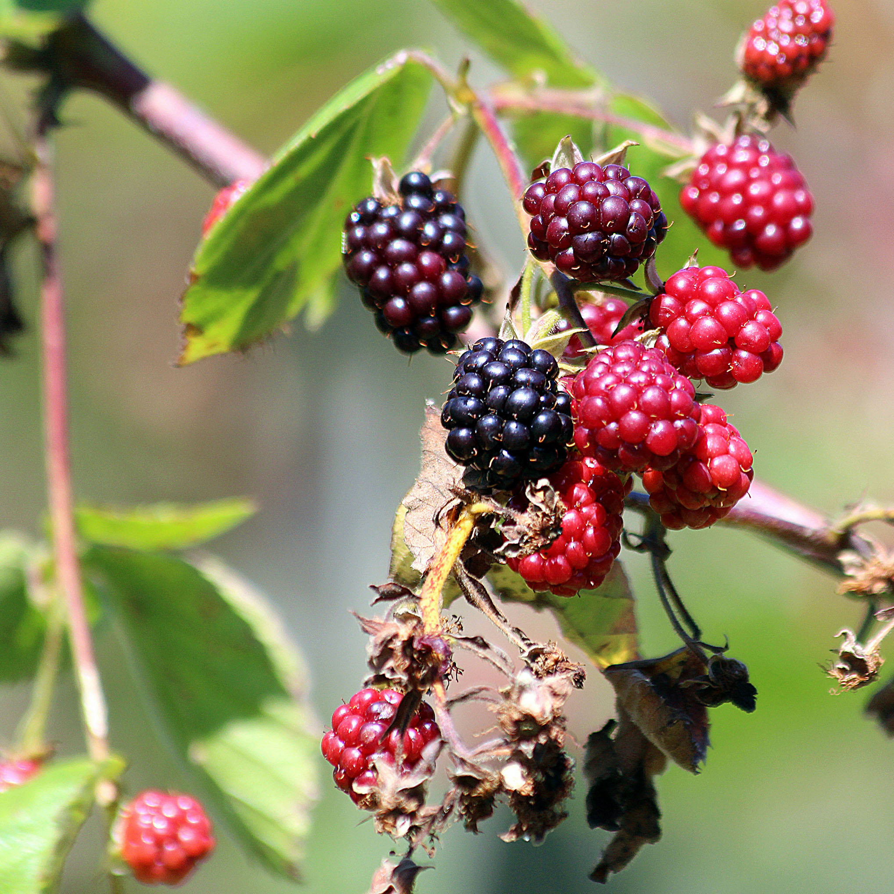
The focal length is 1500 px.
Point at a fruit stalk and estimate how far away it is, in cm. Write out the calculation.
Pixel: (62, 456)
Edges: (36, 138), (98, 760)
Span in pixels = sqrt((98 - 36)**2 + (760 - 138)**2) = 625 px
Real span ~ 8.0 cm
Distance from the camera = focal length * real span / span in pixels = 1500 * 8.0 / 625 = 19.2 cm
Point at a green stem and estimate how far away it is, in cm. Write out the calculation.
Pixel: (44, 683)
Edges: (30, 753), (58, 597)
Span in pixels = sqrt((58 - 30)**2 + (753 - 597)**2) = 158 px
Real span ~ 2.0 cm
Distance from the camera = focal length * real span / span in pixels = 1500 * 2.0 / 158 = 19.0 cm
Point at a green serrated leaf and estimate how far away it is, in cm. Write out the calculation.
Pixel: (220, 691)
Edges: (148, 554), (298, 874)
Span in pixels = sqrt((298 - 148)**2 + (874 - 554)**2) = 353 px
Real span ~ 4.8 cm
Distance from the camera = focal length * real span / span in pixels = 1500 * 4.8 / 353 = 20.4 cm
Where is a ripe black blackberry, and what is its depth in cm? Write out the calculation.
Pixel: (412, 266)
Edges: (401, 180), (436, 353)
Span in pixels = sqrt((436 - 401)**2 + (353 - 180)**2) = 177 px
Real span ~ 1.8 cm
Distance from the camera = focal length * real span / span in pixels = 1500 * 1.8 / 177 = 15.3 cm
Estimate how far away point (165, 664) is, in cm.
20.6
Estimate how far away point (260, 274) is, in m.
0.167
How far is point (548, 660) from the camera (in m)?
0.129
